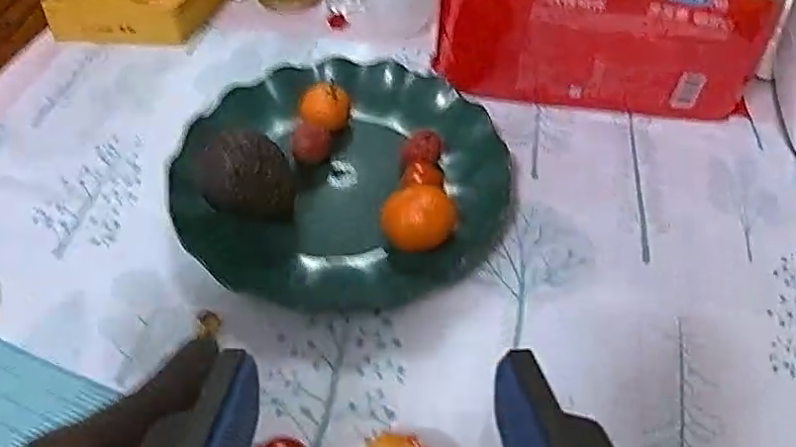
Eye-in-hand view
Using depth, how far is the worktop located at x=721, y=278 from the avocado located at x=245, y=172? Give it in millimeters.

about 331 mm

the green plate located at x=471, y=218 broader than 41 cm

no

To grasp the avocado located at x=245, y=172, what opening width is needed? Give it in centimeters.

about 6.7 cm

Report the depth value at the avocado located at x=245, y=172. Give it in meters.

about 0.374 m

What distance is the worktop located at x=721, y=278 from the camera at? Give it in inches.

about 14.6 in

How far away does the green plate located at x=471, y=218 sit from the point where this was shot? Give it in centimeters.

about 38.9 cm

